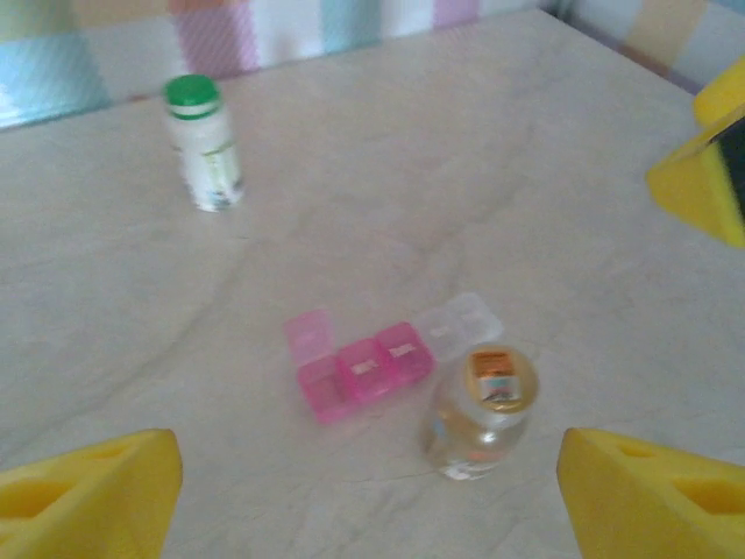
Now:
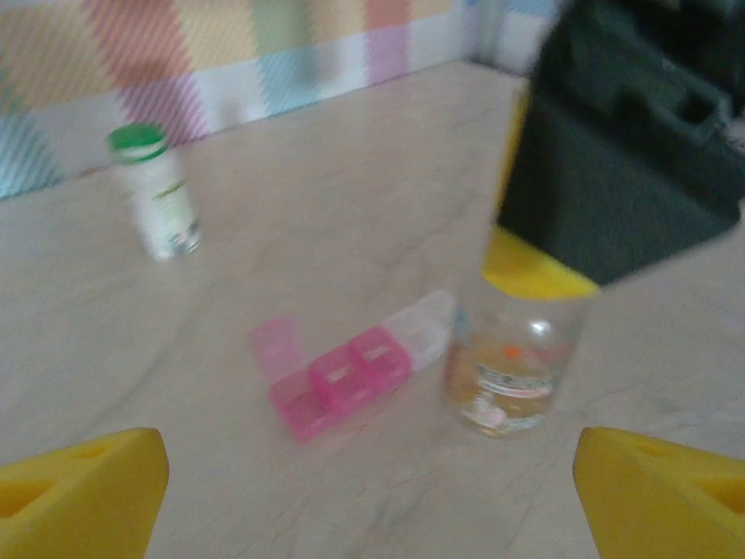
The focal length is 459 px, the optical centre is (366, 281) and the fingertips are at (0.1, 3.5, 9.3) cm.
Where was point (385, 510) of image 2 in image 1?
[388, 499]
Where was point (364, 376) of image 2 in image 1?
[387, 372]
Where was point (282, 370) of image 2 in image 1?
[310, 354]
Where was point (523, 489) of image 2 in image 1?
[515, 500]
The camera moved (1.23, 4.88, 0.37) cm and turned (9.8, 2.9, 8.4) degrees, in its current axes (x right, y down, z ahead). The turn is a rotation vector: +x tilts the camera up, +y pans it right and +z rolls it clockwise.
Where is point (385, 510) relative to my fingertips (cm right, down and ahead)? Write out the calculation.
In image 1: (388, 499)
Lens distortion: small
Without the rotation = (388, 499) rotated by (-9.8, -2.9, -8.4) degrees = (407, 599)
Disparity in y = 599 − 510 = 89 px
Pixels from centre = 599 − 281 = 318 px
Depth = (focal length × move down − pixels from centre × move ahead) / disparity = (459 × 4.88 − 318 × 0.37) / 89 = (2239.92 − 117.66) / 89 = 2122.26 / 89 = 23.8 cm
Right of the camera = (x − centre x) × depth / focal length = (385 − 366) × 23.8 / 459 = 1.0 cm
Down from the camera = (y − centre y) × depth / focal length = (510 − 281) × 23.8 / 459 = 11.9 cm
From the fingertips = (right, down, depth) − fingertips = (1.0, 11.9, 23.8) − (0.1, 3.5, 9.3) = (0.9, 8.4, 14.5) cm
Would closing now pinch that exact spot? no
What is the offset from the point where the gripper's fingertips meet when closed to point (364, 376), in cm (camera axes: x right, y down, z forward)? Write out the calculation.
In image 1: (387, 372)
Lens distortion: small
Without the rotation = (387, 372) rotated by (-9.8, -2.9, -8.4) degrees = (384, 454)
Disparity in y = 454 − 376 = 78 px
Pixels from centre = 454 − 281 = 173 px
Depth = (focal length × move down − pixels from centre × move ahead) / disparity = (459 × 4.88 − 173 × 0.37) / 78 = (2239.92 − 64.01) / 78 = 2175.91 / 78 = 27.9 cm
Right of the camera = (x − centre x) × depth / focal length = (364 − 366) × 27.9 / 459 = -0.1 cm
Down from the camera = (y − centre y) × depth / focal length = (376 − 281) × 27.9 / 459 = 5.8 cm
From the fingertips = (right, down, depth) − fingertips = (-0.1, 5.8, 27.9) − (0.1, 3.5, 9.3) = (-0.2, 2.3, 18.6) cm
Would closing now pinch that exact spot? no
